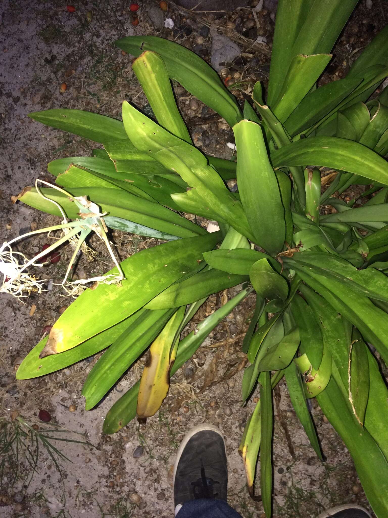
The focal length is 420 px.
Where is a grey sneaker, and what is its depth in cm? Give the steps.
Position in the image: (200, 467)
Endpoints: (176, 513), (209, 424)
Size in the image = √((209 - 176)² + (513 - 424)²) = 95 px
Real size ≈ 19.5 cm
Depth = focal length · real size / size in the image = 420 · 19.5 / 95 = 86.2 cm
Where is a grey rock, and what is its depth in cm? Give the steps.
Position in the image: (223, 51)
Endpoints: (217, 71), (226, 37)
Size in the image = √((226 - 217)² + (71 - 37)²) = 35 px
Real size ≈ 7.5 cm
Depth = focal length · real size / size in the image = 420 · 7.5 / 35 = 90.0 cm
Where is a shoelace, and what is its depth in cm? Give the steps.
Position in the image: (204, 486)
Endpoints: (201, 466), (206, 498)
Size in the image = √((206 - 201)² + (498 - 466)²) = 32 px
Real size ≈ 6.6 cm
Depth = focal length · real size / size in the image = 420 · 6.6 / 32 = 86.6 cm
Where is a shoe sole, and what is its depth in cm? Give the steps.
Position in the image: (189, 437)
Endpoints: (173, 480), (211, 424)
Size in the image = √((211 - 173)² + (480 - 424)²) = 68 px
Real size ≈ 14.0 cm
Depth = focal length · real size / size in the image = 420 · 14.0 / 68 = 86.5 cm
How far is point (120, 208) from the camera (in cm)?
60.0
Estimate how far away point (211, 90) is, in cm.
69.3
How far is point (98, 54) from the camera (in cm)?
92.8
